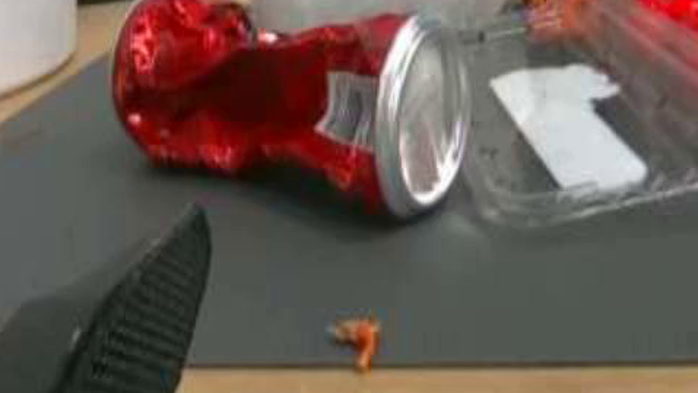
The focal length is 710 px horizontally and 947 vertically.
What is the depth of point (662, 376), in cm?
17.6
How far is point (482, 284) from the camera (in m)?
0.212
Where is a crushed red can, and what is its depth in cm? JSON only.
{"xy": [361, 101], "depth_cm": 23.8}
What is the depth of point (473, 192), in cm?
25.0
